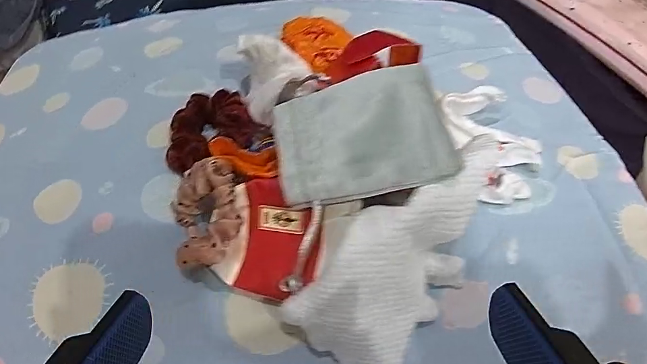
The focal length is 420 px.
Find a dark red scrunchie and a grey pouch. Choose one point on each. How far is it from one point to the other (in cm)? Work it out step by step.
Dark red scrunchie: pixel (223, 112), depth ≈ 31.5 cm
Grey pouch: pixel (373, 133), depth ≈ 22.0 cm
Difference in the image plane ≈ 10.6 cm
Depth difference = 31.5 − 22.0 = 9.5 cm
Straight-line distance = √(difference in the image plane² + depth difference²) = √(10.6² + 9.5²) = 14.2 cm
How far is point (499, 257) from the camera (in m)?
0.264
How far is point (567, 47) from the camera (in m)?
0.606
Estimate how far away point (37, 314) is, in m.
0.221
